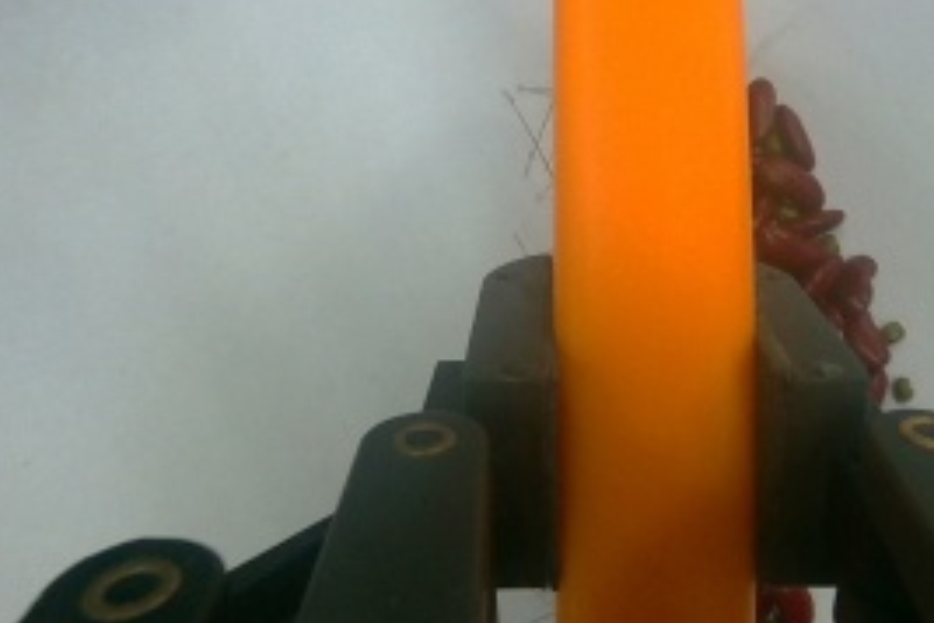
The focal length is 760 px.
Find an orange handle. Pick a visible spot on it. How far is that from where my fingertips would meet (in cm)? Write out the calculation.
Where the fingertips would meet: pixel (636, 373), depth ≈ 11.2 cm
Orange handle: pixel (652, 110), depth ≈ 7.9 cm
Forward = object depth − fingertip depth = 7.9 − 11.2 = -3.3 cm
Right of the fingertips ≈ -0.1 cm
Down from the fingertips ≈ -2.9 cm
Distance = √(forward² + right² + down²) = √((-3.3)² + (-0.1)² + (-2.9)²) = 4.4 cm
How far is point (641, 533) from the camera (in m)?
0.081
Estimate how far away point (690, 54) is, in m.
0.079
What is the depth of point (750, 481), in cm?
8.2
